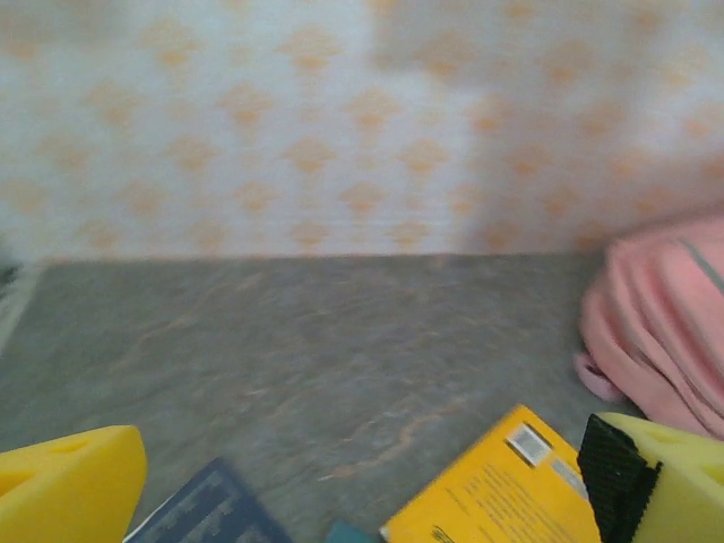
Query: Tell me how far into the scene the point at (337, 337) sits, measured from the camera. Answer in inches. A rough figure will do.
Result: 22
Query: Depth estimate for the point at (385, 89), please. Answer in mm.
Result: 500
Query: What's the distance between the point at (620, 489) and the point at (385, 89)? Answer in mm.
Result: 486
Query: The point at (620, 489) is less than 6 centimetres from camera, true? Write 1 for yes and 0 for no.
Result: 0
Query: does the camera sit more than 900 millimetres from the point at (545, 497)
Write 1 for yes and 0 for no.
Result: 0
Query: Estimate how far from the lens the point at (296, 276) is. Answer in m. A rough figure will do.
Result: 0.62
